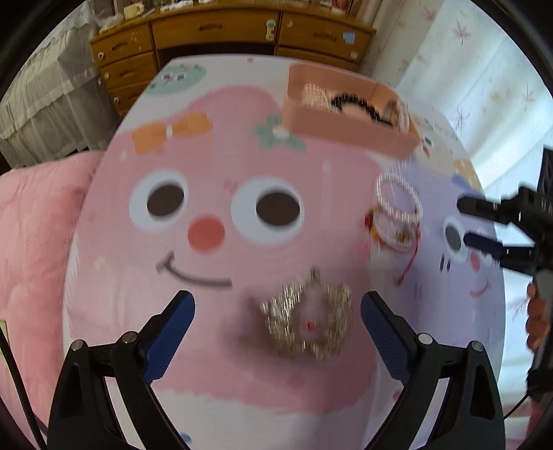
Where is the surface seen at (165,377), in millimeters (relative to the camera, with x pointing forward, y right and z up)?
(136, -96, -124)

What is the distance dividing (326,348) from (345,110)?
0.31 meters

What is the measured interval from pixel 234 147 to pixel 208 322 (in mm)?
180

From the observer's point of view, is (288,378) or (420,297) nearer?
(288,378)

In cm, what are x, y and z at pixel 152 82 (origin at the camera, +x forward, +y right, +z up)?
(26.0, -22.0, 27.3)

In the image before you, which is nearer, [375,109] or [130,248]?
[130,248]

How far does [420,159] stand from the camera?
0.859ft

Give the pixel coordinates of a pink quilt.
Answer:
(41, 215)

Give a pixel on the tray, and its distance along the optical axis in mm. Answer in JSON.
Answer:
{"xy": [345, 135], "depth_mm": 228}

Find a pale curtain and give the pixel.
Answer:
(466, 69)

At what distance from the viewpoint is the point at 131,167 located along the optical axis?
0.20 m

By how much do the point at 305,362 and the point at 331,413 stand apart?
0.07m

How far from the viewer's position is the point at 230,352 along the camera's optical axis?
153mm

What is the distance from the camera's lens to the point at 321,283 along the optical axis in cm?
18.1

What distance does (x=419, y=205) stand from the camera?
21.6 cm

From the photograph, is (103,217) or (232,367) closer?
(232,367)

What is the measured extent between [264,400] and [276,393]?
0.01m

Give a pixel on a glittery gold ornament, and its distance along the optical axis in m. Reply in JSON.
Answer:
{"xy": [307, 322], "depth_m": 0.169}

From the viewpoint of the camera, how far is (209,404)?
0.13 m

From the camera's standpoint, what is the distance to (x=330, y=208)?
208 mm

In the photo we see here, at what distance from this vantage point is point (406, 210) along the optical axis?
22.2 cm
